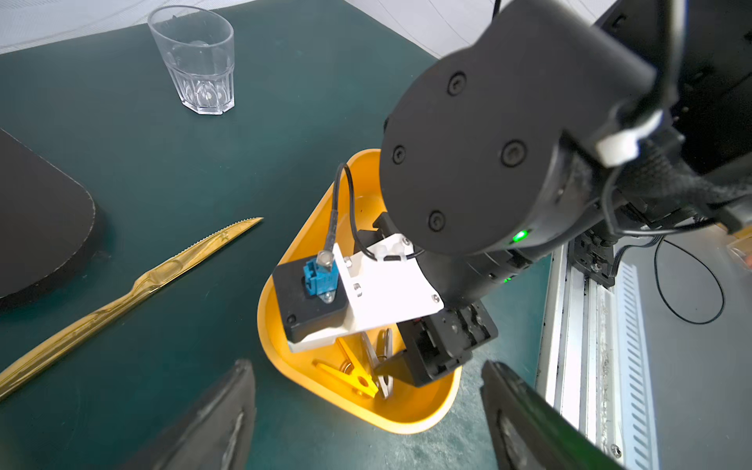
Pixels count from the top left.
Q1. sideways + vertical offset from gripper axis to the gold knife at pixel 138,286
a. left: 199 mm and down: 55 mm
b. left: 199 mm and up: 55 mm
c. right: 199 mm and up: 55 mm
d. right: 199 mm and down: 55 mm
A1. a

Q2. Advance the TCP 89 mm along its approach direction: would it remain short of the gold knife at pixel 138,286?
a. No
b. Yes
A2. b

